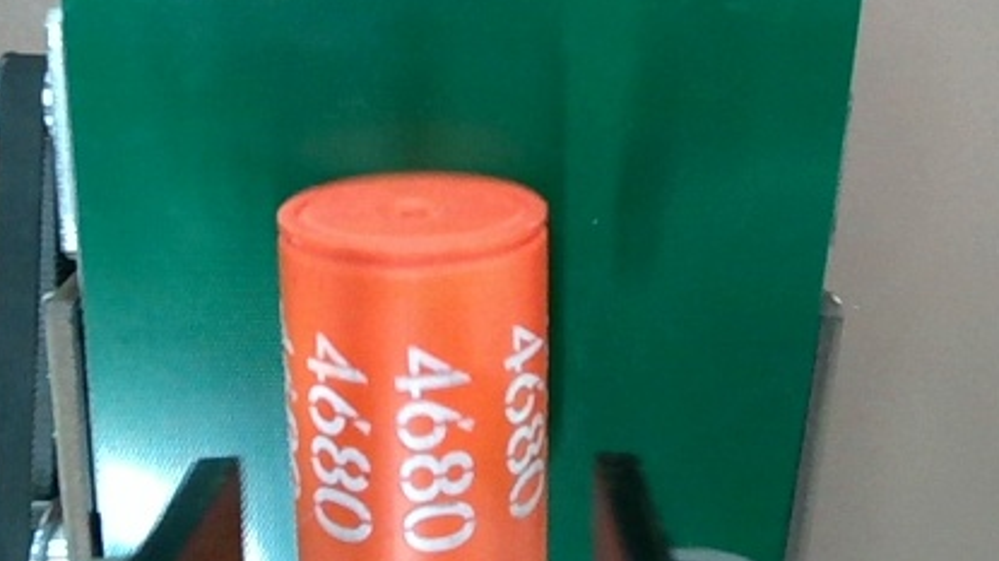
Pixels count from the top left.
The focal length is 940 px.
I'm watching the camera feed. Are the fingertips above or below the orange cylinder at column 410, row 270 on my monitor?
below
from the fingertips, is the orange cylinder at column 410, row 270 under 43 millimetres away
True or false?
false
